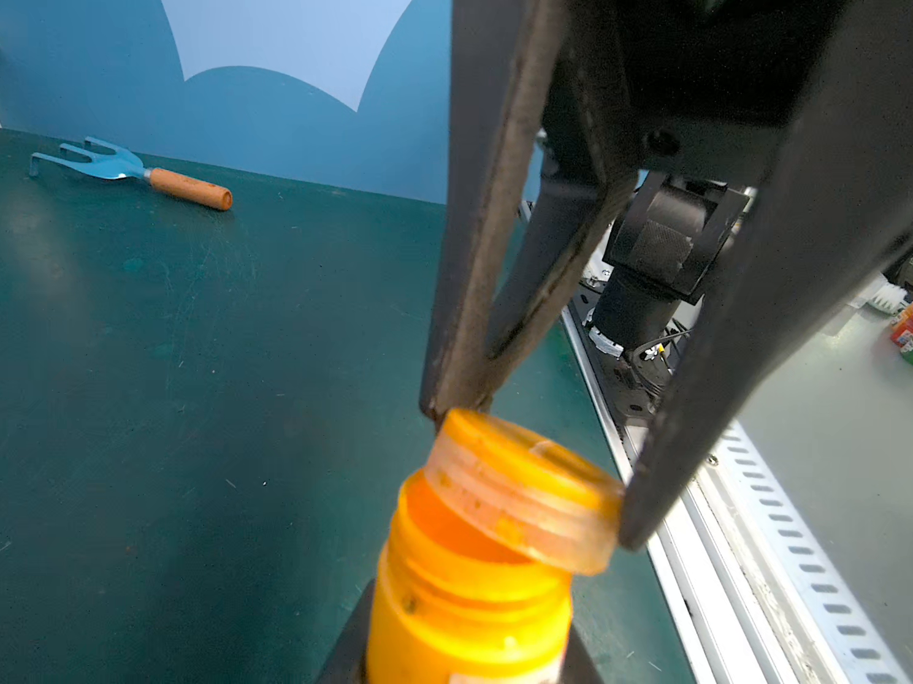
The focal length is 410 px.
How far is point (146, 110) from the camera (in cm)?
49.3
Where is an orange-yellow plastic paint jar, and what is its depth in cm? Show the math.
Position in the image: (473, 605)
Opposite edges: (388, 538), (570, 592)
Apparent span = sqrt((570 - 388)^2 + (592 - 538)^2) = 190 px
Actual span: about 3.0 cm
Depth = focal length * actual span / apparent span = 410 * 3.0 / 190 = 6.5 cm
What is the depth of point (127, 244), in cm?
36.2
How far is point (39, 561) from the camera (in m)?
0.187
